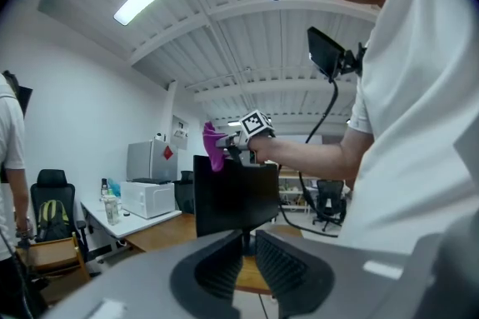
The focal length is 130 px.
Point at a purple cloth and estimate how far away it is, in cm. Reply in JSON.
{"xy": [210, 137], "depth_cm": 41.1}
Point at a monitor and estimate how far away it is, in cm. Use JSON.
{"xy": [238, 197], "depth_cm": 52.1}
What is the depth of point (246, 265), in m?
0.452
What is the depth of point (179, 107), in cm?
207.2
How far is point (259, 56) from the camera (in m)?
1.461
